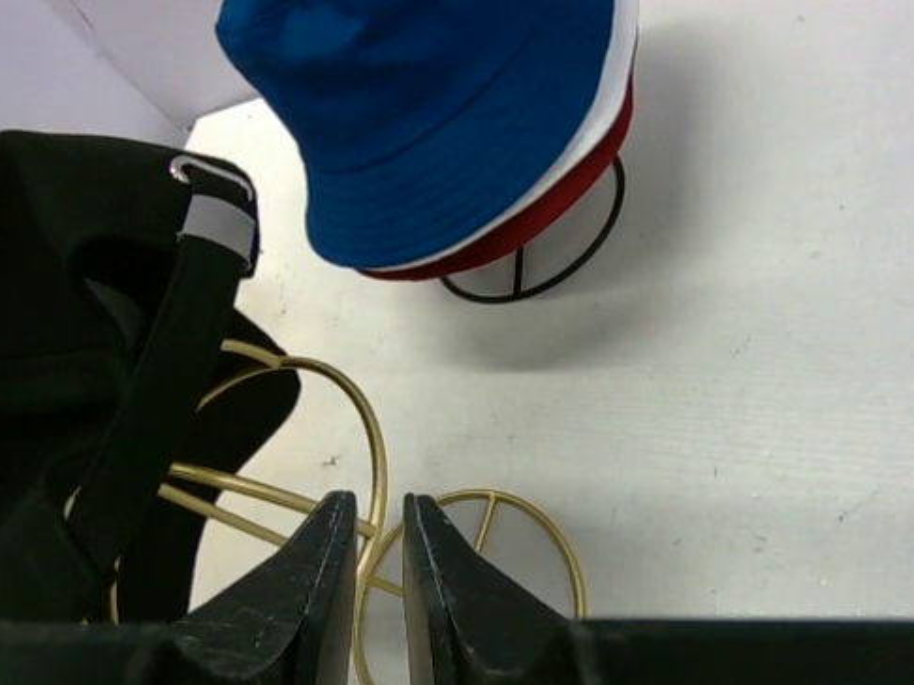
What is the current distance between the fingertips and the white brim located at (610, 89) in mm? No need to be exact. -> 309 mm
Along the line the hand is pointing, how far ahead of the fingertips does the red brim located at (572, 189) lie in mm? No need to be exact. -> 231 mm
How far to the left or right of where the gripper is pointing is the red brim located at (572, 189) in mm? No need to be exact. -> 97 mm to the right
